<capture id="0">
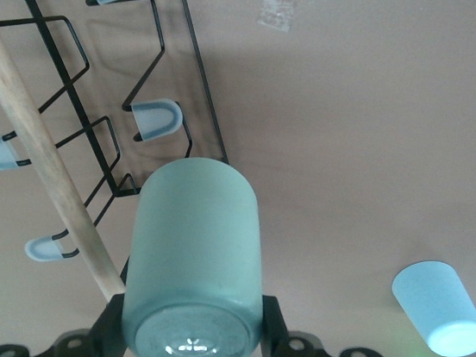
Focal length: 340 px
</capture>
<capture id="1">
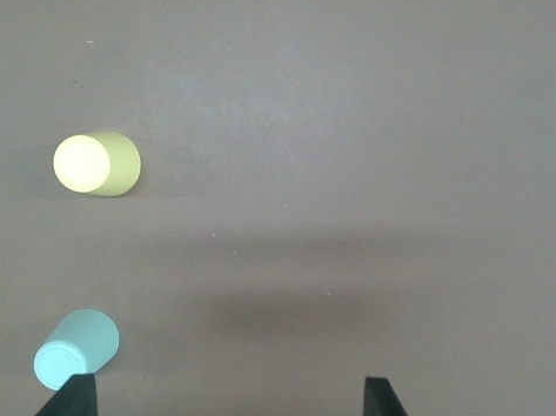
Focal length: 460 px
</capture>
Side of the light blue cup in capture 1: left.
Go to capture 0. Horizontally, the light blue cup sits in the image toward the right.
